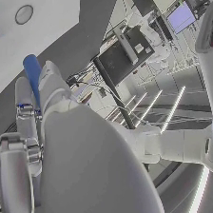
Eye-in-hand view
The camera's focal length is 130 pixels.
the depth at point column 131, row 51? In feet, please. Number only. 4
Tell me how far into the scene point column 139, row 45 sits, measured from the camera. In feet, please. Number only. 5
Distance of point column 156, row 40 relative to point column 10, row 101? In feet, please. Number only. 11
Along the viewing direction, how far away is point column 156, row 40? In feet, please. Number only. 10
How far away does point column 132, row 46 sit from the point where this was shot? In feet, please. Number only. 4
